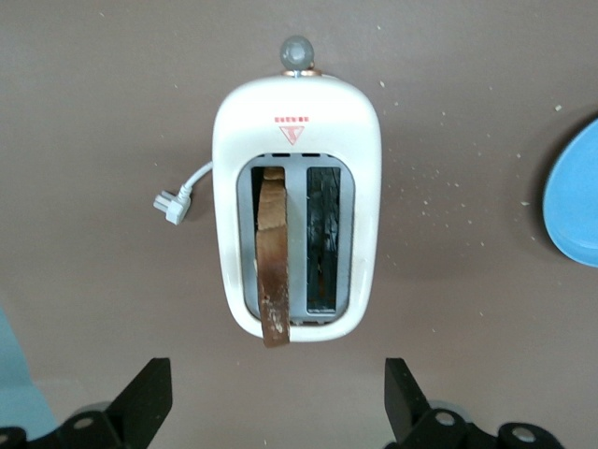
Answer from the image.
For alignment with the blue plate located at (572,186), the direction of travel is right.
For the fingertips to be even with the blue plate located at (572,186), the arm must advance 0.265 m.
